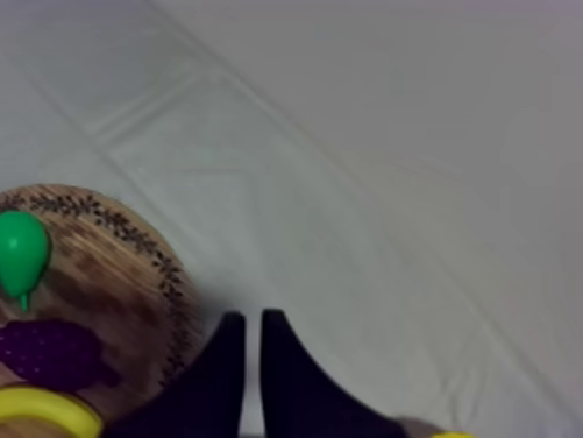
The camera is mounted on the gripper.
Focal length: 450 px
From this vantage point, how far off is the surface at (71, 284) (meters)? 0.396 meters.
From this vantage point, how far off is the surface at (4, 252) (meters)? 0.339 meters.
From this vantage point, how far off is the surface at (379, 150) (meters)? 0.512 meters.
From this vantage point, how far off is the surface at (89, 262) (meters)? 0.410 meters.
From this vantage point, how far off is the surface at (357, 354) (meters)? 0.460 meters.
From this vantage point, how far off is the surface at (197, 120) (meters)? 0.513 meters.
